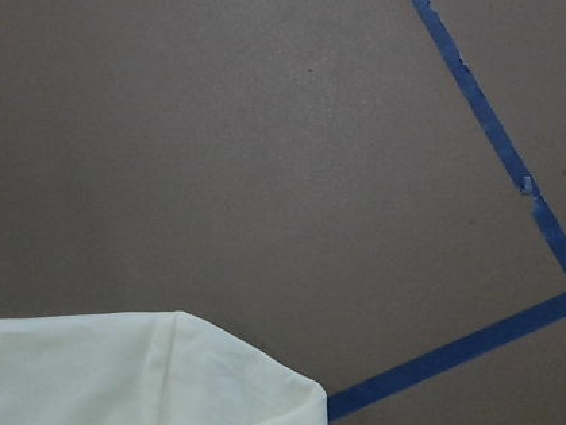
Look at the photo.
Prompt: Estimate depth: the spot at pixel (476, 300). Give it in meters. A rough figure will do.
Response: It's roughly 0.29 m from the lens.

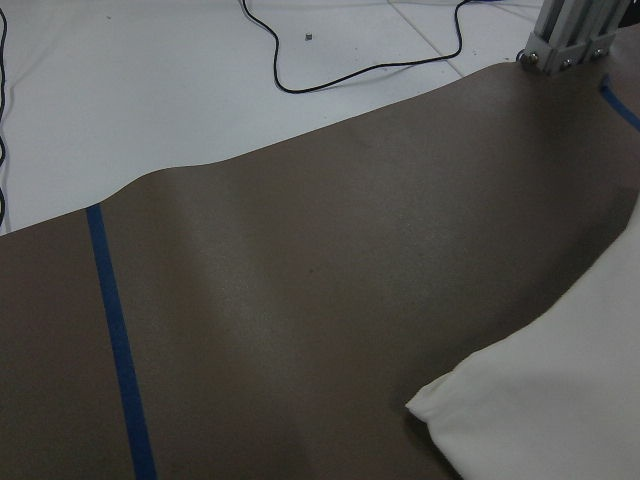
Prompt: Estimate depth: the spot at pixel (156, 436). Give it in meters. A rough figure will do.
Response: It's roughly 0.24 m from the lens.

